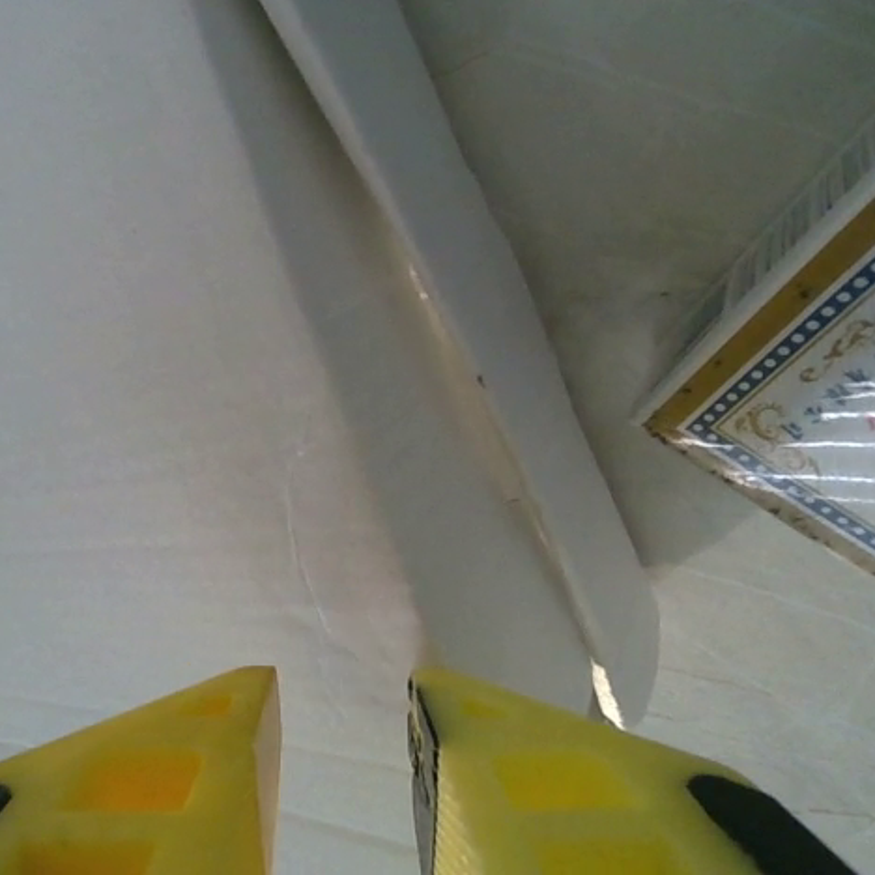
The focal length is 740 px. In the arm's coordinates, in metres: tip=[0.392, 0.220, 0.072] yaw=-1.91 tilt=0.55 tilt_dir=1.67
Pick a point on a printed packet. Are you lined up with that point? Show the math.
Printed packet: pixel (846, 408)
Going straight down, the gripper lands at: (413, 586)
Error right in the picture ≈ 0.042 m
Error up in the picture ≈ 0.037 m
Picture right, in the arm's axes = (cos(yaw), sin(yaw)) = (cos(-1.91), sin(-1.91)) = (-0.333, -0.943)
Picture up, in the arm's axes = (-sin(yaw), cos(yaw)) = (0.943, -0.333)
Move = error right × picture right + error up × picture up = 0.042 × (-0.333, -0.943) + 0.037 × (0.943, -0.333) = (0.021, -0.052) m
Target = tip + move = (0.392, 0.220) + (0.021, -0.052) = (0.413, 0.168) m
Distance to move = √(0.021² + (-0.052)²) = 0.056 m
Lined up (within 0.02 m)? 0.056 ≥ 0.02, so no
